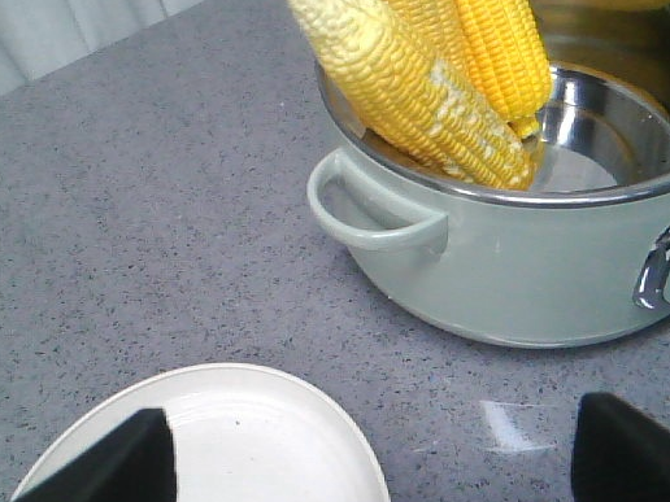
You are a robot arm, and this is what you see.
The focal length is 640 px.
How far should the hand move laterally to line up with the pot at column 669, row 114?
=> right by 0.182 metres
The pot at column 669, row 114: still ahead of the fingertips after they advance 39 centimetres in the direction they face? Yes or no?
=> no
